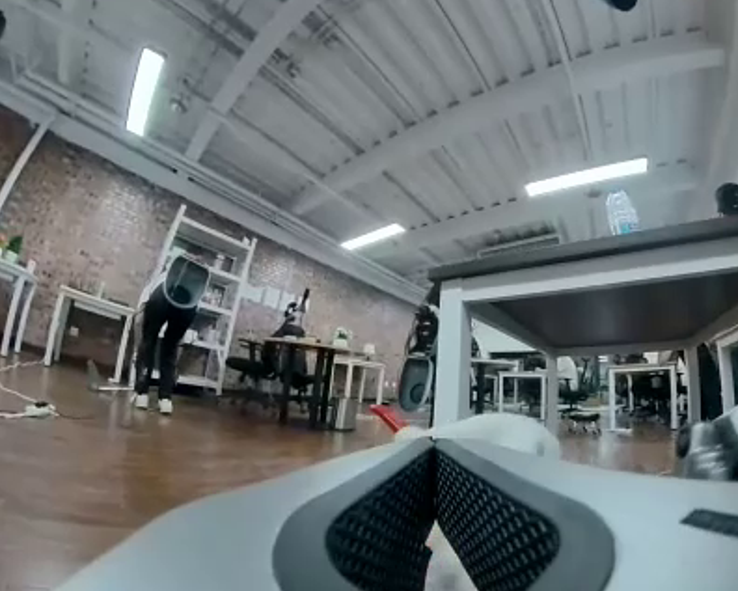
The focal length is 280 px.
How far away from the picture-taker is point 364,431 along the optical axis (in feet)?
8.19

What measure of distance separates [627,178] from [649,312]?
3.21 meters

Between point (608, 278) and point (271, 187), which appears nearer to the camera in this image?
point (608, 278)

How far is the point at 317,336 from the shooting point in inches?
186.12

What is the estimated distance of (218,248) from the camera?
11.762 feet

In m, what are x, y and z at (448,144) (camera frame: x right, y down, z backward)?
(0.806, -1.676, -2.782)

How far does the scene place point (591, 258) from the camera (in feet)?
1.16

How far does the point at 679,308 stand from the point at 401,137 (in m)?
2.86

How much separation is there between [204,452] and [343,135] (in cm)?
308.1

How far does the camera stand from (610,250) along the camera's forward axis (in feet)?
1.07

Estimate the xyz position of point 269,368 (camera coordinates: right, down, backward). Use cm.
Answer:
(-105.3, 74.6, -292.1)

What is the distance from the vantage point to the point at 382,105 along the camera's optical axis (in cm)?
246.2

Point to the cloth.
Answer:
(502, 429)

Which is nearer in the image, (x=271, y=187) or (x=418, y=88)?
(x=418, y=88)

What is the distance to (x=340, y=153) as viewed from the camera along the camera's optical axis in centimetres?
322.2

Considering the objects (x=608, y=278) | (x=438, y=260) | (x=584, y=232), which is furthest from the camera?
(x=438, y=260)

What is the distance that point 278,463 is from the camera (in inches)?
54.42

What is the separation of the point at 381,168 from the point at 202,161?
8.358 feet
